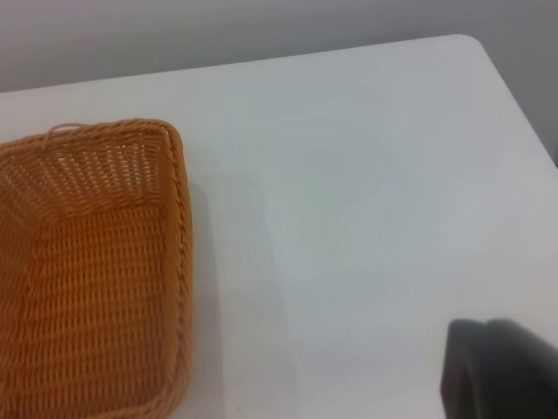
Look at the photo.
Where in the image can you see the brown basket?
(88, 271)
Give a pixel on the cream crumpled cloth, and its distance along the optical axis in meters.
This image doesn't seem to have a cream crumpled cloth in it.
